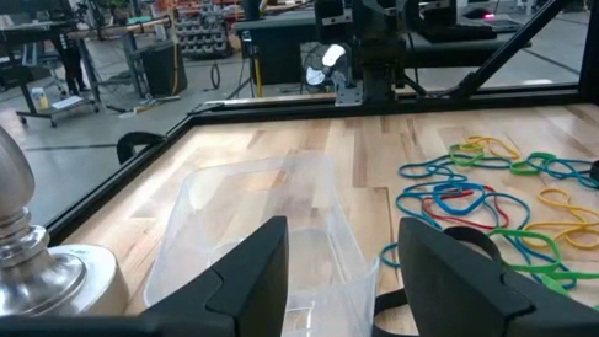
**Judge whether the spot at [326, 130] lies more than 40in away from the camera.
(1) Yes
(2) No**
2

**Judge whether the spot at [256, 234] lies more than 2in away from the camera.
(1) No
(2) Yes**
2

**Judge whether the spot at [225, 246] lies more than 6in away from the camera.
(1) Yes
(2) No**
1

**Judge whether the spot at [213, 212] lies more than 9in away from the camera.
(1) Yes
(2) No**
1

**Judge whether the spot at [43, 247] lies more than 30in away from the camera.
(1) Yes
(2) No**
2

